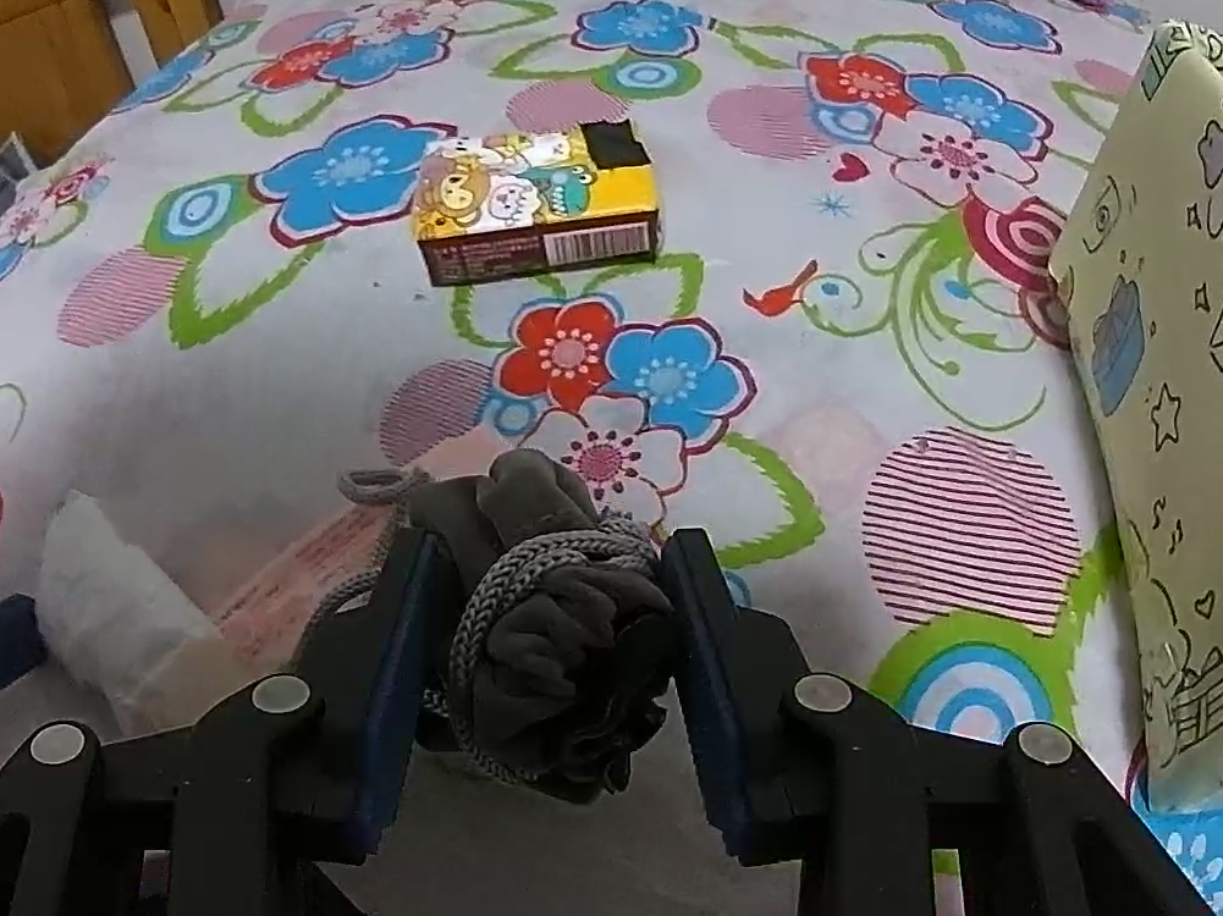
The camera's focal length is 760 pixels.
Question: Could you tell me how long the cartoon-printed box at (505,205) is in the real world (cm)?
Answer: 7.3

Question: From where this photo was taken, how far away is the cartoon-printed box at (505,205) (cm)?
Answer: 22.0

